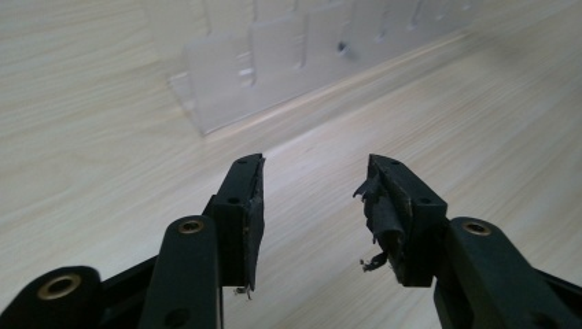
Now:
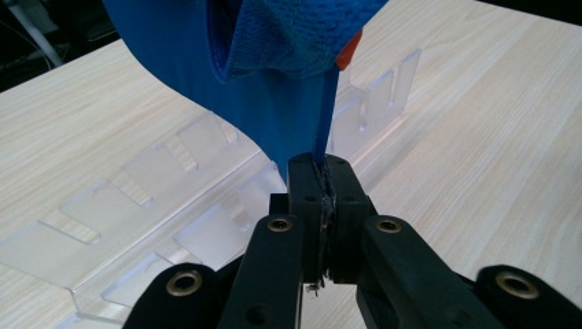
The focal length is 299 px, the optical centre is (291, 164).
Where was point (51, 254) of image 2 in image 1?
[173, 28]
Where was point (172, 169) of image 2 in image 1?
out of view
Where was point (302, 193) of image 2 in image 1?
on the gripper
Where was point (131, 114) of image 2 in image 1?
out of view
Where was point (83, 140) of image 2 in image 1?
out of view
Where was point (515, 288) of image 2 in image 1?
on the gripper
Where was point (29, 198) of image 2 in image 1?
[121, 16]
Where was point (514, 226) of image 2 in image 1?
[554, 118]
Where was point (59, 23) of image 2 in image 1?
out of view
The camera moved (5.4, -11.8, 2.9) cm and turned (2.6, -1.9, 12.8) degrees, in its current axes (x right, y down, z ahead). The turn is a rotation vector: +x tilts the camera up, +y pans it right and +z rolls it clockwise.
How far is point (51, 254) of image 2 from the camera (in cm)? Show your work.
Match in image 1: (173, 28)
Lens distortion: small
Corrected for the turn = (173, 28) rotated by (-2.6, 1.9, -12.8) degrees = (161, 73)
Shift in y = 73 - 254 = -181 px
Pixels from centre = 73 - 164 = -91 px
Depth = (focal length * move down - pixels from centre * move ahead) / shift = (299 * (-11.8) - (-91) * 2.9) / (-181) = (-3528.2 - (-263.9)) / (-181) = -3264.3 / (-181) = 18.0 cm
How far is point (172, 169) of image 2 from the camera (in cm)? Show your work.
Match in image 1: out of view, so can't triangulate
Estimated depth: about 20.6 cm
